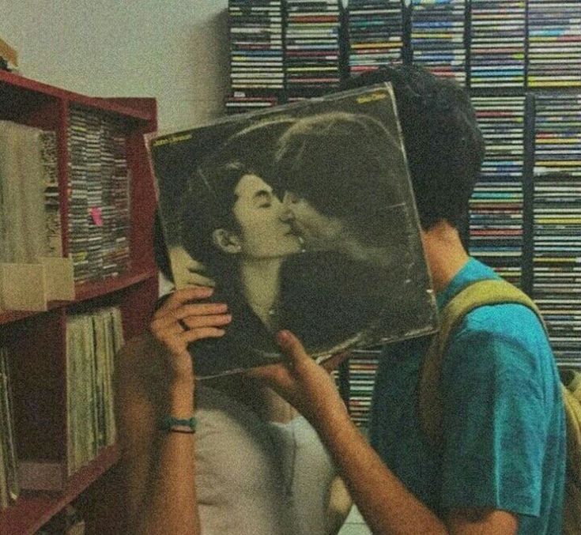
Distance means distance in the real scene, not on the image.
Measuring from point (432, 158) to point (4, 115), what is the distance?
3.80 ft

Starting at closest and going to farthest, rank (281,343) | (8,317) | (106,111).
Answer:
1. (281,343)
2. (8,317)
3. (106,111)

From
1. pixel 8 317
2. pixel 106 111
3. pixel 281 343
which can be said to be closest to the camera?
pixel 281 343

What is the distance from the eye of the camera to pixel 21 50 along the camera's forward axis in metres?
2.43

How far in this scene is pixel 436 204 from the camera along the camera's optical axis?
91cm

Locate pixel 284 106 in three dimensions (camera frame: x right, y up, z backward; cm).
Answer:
(-1, 18, -90)

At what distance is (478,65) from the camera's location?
2.15 meters

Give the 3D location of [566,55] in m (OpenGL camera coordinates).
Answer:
(0.73, 0.56, -2.15)

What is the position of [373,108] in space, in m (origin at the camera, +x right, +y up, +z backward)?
(0.09, 0.17, -0.86)

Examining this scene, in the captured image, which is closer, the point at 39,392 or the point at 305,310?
the point at 305,310

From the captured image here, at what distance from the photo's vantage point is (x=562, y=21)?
6.97 feet

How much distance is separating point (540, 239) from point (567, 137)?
28 centimetres

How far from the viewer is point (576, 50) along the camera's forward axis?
7.00ft

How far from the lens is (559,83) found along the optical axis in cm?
216

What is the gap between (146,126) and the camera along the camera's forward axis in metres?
2.34

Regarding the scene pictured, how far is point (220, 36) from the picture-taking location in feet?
7.77

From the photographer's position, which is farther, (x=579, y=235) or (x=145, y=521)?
(x=579, y=235)

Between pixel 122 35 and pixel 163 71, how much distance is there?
165mm

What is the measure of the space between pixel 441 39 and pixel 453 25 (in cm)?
4

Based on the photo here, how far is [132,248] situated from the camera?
7.71ft

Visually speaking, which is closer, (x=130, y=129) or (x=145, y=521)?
(x=145, y=521)

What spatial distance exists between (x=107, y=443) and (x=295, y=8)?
1.23m

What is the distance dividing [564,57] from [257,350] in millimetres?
1583
